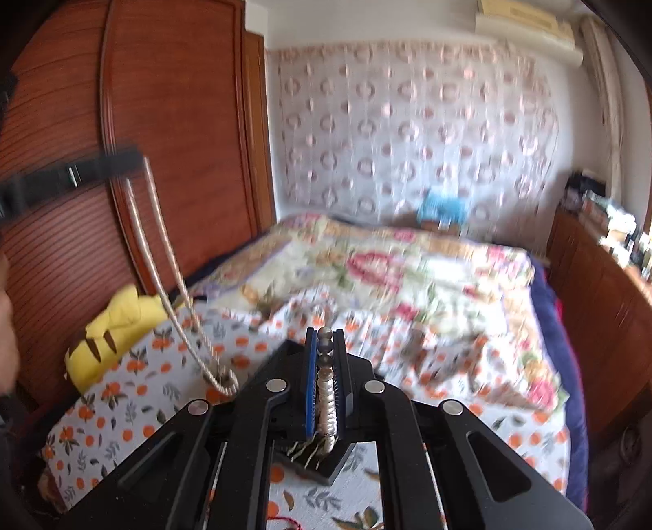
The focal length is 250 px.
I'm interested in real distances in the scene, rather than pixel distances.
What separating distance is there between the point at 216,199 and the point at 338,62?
148.3cm

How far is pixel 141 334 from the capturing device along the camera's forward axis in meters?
0.541

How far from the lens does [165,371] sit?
1.019ft

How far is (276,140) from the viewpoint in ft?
6.559

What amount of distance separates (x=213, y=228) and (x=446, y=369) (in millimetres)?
1086

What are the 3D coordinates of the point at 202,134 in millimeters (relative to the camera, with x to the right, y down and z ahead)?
(-528, -605, 869)

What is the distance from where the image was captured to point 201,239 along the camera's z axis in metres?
1.030

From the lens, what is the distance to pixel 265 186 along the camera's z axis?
2.152 metres

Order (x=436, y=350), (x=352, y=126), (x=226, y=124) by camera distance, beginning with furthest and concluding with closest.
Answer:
(x=352, y=126) → (x=226, y=124) → (x=436, y=350)

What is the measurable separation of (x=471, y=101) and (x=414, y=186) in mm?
846

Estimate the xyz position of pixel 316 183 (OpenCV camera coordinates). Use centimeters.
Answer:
(-7.2, -79.7, 209.6)

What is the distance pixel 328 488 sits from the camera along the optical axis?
18.6cm

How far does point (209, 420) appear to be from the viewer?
0.061 meters

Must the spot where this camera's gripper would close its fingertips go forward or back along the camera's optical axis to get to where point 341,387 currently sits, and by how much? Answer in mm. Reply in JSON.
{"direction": "back", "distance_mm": 48}

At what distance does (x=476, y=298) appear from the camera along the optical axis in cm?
83.7

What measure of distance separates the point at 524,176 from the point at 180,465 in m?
2.100

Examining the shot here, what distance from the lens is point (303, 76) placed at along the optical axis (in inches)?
62.53

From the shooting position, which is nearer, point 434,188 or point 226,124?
point 226,124

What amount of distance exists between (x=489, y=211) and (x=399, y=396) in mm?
2005

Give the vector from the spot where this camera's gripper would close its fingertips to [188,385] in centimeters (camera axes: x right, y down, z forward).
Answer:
(-19.4, 12.0, 16.4)

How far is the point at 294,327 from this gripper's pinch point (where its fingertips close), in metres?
0.595

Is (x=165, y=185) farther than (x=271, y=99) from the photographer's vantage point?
No

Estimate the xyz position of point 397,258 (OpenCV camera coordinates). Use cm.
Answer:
(33.4, -7.7, 112.7)

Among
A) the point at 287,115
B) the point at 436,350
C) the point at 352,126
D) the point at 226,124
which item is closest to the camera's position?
the point at 436,350

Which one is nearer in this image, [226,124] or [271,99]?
[226,124]

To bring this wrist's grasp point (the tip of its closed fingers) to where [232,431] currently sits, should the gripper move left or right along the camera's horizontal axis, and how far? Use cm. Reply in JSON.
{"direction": "left", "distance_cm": 2.6}

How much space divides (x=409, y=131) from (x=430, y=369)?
66.05 inches
